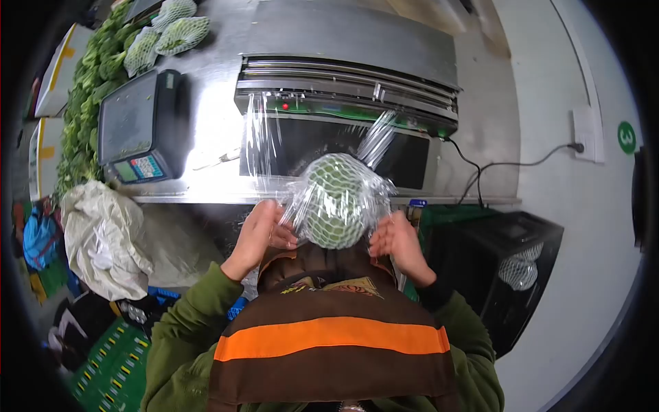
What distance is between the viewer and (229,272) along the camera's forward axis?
0.298 m

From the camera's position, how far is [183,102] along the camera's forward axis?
0.497m

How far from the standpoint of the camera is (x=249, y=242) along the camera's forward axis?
30.6 cm

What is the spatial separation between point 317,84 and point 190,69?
0.482 metres

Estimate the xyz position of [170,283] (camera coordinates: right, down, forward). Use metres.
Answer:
(-0.698, 0.370, 0.681)

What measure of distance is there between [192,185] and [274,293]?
49.0cm

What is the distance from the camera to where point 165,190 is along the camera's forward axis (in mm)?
564

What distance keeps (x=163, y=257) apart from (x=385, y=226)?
31.07 inches

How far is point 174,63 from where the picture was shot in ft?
1.482

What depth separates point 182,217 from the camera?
0.834 metres

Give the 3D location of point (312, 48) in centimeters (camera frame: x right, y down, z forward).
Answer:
(-3.1, -30.6, 34.4)

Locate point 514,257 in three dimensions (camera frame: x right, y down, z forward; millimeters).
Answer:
(671, 208, 509)

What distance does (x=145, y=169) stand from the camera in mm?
466

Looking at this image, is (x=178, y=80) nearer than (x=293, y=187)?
No

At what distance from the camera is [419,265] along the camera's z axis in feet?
1.077

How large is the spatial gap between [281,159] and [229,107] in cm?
22.3

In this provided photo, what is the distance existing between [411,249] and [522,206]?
746 mm

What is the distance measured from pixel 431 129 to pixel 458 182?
0.283m

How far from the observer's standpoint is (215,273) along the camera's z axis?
0.287m
